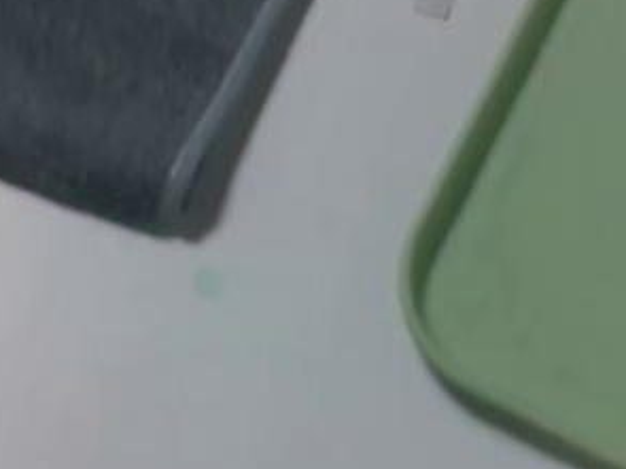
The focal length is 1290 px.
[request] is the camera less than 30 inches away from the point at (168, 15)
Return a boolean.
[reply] True
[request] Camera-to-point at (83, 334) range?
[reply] 13.6 inches.
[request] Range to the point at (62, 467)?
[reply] 13.2 inches.
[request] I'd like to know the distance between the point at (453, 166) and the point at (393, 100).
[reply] 1.1 inches.
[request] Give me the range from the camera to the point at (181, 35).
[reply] 14.3 inches.
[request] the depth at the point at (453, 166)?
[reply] 14.0 inches.
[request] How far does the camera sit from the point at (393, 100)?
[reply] 14.6 inches.
